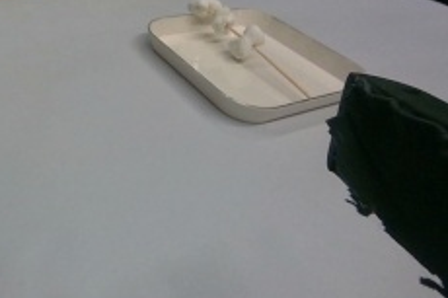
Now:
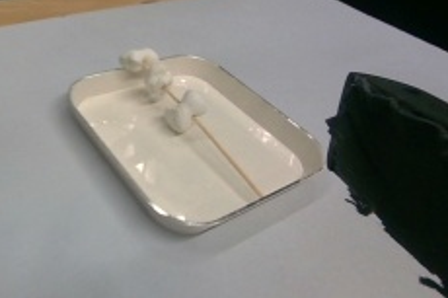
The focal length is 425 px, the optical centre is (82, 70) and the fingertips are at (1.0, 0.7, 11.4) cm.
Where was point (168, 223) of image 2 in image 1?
[238, 111]
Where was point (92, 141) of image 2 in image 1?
[170, 61]
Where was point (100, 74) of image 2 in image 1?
[171, 19]
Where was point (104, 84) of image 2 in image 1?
[175, 26]
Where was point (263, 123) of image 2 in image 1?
[316, 58]
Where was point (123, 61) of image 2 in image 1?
[191, 7]
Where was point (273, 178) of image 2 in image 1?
[324, 93]
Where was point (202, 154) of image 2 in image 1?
[261, 76]
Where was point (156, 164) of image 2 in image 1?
[224, 80]
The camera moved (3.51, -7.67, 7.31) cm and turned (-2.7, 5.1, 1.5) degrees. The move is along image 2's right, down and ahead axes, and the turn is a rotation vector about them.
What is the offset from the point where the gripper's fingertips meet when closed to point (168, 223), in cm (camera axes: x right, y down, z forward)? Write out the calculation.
In image 1: (238, 111)
Lens distortion: small
With the camera's turn undone = (238, 111) rotated by (2.7, -5.1, -1.5) degrees = (197, 87)
Shift in y = 87 − 223 = -136 px
Pixels from centre = 87 − 70 = 17 px
Depth = (focal length × move down − pixels from centre × move ahead) / shift = (425 × (-7.67) − 17 × 7.31) / (-136) = (-3259.75 − 124.27) / (-136) = -3384.02 / (-136) = 24.9 cm
Right of the camera = (x − centre x) × depth / focal length = (168 − 82) × 24.9 / 425 = 5.0 cm
Down from the camera = (y − centre y) × depth / focal length = (223 − 70) × 24.9 / 425 = 9.0 cm
From the fingertips = (right, down, depth) − fingertips = (5.0, 9.0, 24.9) − (1.0, 0.7, 11.4) = (4.0, 8.3, 13.5) cm
Would the fingertips close on that exact spot? no
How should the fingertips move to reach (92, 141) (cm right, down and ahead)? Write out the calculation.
In image 1: (170, 61)
Lens distortion: small
With the camera's turn undone = (170, 61) rotated by (2.7, -5.1, -1.5) degrees = (131, 39)
Shift in y = 39 − 141 = -102 px
Pixels from centre = 39 − 70 = -31 px
Depth = (focal length × move down − pixels from centre × move ahead) / shift = (425 × (-7.67) − (-31) × 7.31) / (-102) = (-3259.75 − (-226.61)) / (-102) = -3033.14 / (-102) = 29.7 cm
Right of the camera = (x − centre x) × depth / focal length = (92 − 82) × 29.7 / 425 = 0.7 cm
Down from the camera = (y − centre y) × depth / focal length = (141 − 70) × 29.7 / 425 = 5.0 cm
From the fingertips = (right, down, depth) − fingertips = (0.7, 5.0, 29.7) − (1.0, 0.7, 11.4) = (-0.3, 4.3, 18.3) cm
Would the fingertips close on that exact spot? no
